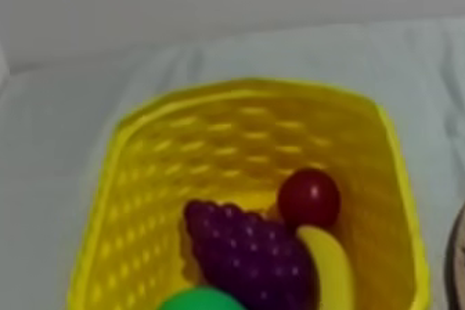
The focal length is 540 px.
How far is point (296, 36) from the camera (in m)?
0.606
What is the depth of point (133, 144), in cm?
36.9
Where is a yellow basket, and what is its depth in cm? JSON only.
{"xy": [219, 140], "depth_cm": 40.7}
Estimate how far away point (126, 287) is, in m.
0.332
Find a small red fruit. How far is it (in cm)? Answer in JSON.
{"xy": [309, 194], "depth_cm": 39.2}
